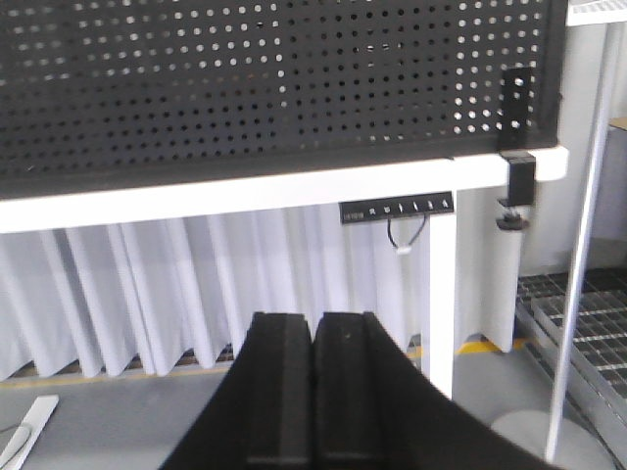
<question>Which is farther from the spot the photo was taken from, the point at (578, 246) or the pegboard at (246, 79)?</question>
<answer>point at (578, 246)</answer>
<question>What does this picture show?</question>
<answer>A dark perforated panel stands above a white tabletop edge, with a pale pleated surface below it, a grey floor, and dark gripper fingers at the bottom of the view.</answer>
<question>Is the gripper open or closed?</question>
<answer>Closed, or very nearly so</answer>
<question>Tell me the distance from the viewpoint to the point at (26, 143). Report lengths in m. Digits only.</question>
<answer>0.54</answer>
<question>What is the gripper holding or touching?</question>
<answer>The gripper doesn't appear to be holding anything.</answer>
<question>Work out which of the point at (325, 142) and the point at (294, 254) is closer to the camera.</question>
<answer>point at (325, 142)</answer>
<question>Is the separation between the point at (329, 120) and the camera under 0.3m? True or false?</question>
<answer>false</answer>
